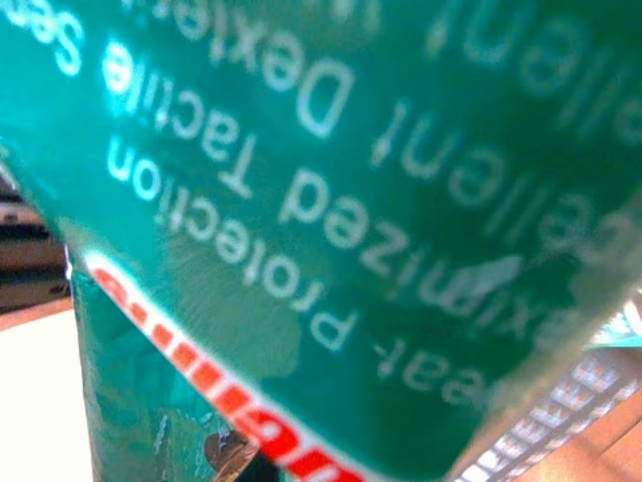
Measured from the camera, the point at [7, 352] is 14.5 in away.
From where the picture was taken, the point at [63, 344] is about 15.7 in away.
A string stretched from the point at [68, 356] to the point at [0, 368] would measure 1.9 in.
The range from the camera to the point at [19, 217] is 9.1 in.
The point at [0, 368] is at a depth of 14.0 in.
